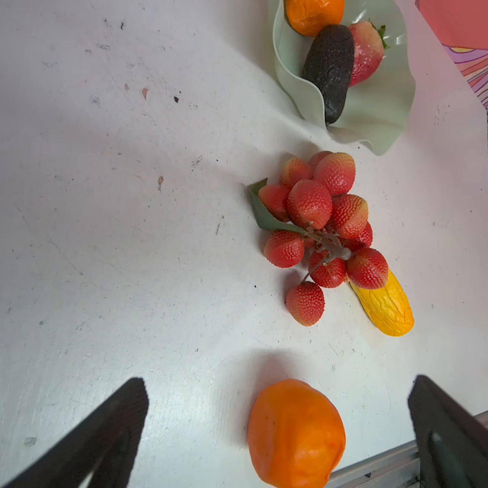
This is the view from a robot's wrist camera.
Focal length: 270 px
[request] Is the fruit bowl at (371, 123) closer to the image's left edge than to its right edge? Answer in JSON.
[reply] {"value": "no"}
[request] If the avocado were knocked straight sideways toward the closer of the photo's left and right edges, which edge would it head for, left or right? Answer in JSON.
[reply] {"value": "right"}
